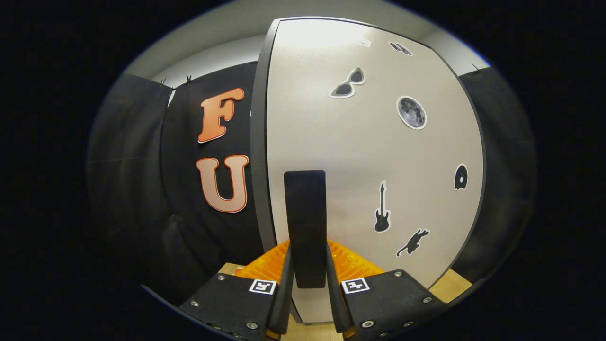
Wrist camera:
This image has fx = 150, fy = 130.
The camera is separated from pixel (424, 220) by 137 mm.
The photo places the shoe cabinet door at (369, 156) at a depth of 134 mm.
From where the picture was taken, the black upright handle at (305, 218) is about 111 mm away.
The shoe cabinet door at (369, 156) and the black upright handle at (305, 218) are 84 mm apart.
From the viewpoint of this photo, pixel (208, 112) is 613 mm away.
